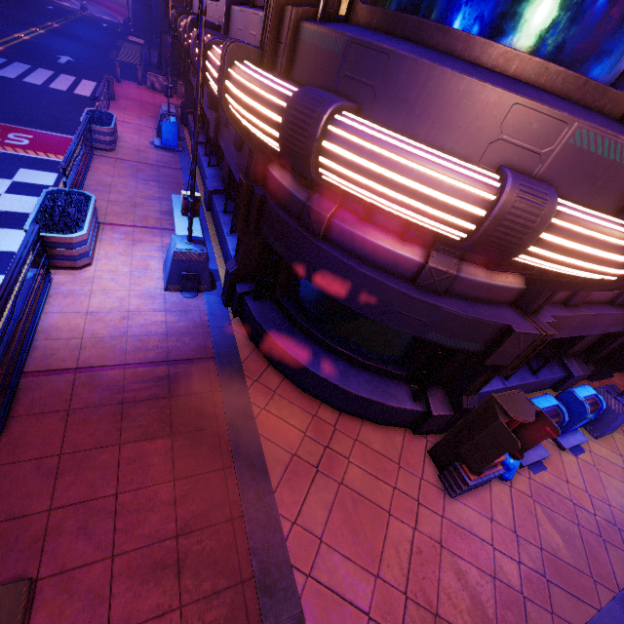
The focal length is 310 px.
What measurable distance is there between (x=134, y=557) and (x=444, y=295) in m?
5.27

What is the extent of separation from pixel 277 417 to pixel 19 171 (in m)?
11.1

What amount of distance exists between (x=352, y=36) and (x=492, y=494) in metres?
7.48

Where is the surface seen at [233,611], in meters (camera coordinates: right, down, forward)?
(-0.92, 3.51, 3.66)

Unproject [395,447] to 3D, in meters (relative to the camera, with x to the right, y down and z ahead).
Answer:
(1.59, 2.58, 5.96)

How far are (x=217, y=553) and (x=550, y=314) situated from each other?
20.4 ft

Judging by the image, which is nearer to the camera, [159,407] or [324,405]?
[159,407]

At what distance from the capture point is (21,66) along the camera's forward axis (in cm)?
1734

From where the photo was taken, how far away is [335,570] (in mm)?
4234

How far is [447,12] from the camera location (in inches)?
135

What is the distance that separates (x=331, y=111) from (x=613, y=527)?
8906 millimetres

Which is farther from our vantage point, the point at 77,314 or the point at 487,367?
the point at 77,314

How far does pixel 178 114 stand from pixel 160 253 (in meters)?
15.2

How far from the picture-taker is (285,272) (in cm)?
651

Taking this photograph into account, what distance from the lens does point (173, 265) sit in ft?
23.0

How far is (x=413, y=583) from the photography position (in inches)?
173

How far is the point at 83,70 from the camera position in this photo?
20609 millimetres

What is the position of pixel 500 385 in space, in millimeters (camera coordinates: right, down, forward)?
(4382, 1710, 7246)

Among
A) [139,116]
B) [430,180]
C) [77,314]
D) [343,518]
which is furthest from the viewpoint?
[139,116]

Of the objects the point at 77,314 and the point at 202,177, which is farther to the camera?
the point at 202,177

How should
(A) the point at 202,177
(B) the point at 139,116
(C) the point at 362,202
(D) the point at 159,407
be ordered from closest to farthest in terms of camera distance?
(C) the point at 362,202, (D) the point at 159,407, (A) the point at 202,177, (B) the point at 139,116

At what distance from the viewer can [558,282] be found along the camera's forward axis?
4.52 m

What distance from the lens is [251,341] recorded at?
6.88 meters
